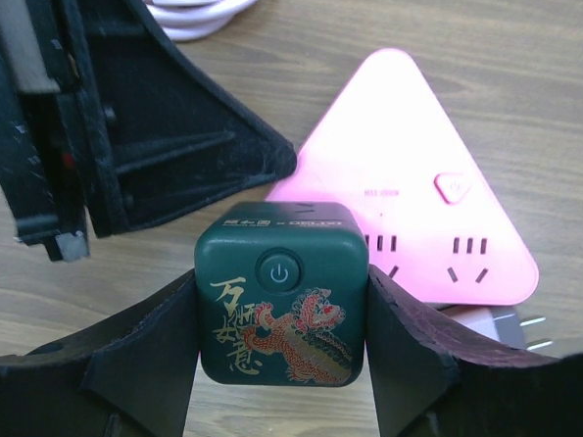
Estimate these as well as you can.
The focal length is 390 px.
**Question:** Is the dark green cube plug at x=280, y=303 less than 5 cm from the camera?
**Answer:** No

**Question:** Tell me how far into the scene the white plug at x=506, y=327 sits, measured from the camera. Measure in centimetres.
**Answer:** 17.3 cm

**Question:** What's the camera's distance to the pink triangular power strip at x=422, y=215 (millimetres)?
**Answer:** 168 mm

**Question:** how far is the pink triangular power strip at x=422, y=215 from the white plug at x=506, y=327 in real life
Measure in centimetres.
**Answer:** 6.5 cm

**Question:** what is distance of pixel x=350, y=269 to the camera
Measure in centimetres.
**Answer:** 12.2 cm

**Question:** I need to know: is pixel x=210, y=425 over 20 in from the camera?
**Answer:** No

